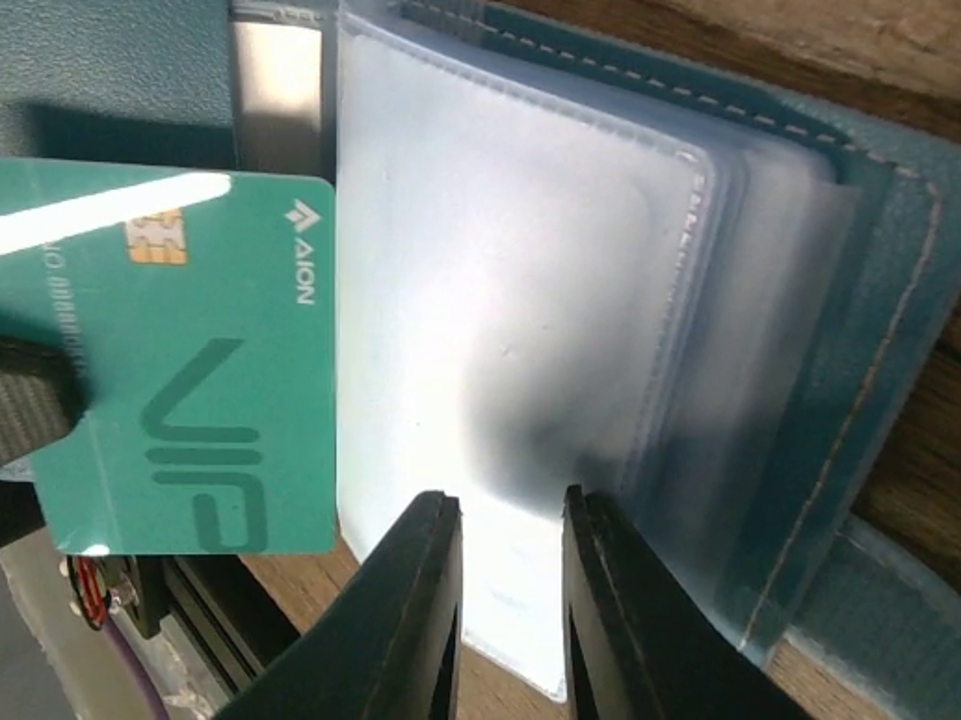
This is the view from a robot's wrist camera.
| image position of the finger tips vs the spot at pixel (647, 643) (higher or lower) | higher |
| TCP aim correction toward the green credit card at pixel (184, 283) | left: 5.1 cm, then up: 2.3 cm |
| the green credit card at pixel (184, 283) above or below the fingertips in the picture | above |
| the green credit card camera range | 11.2 cm |
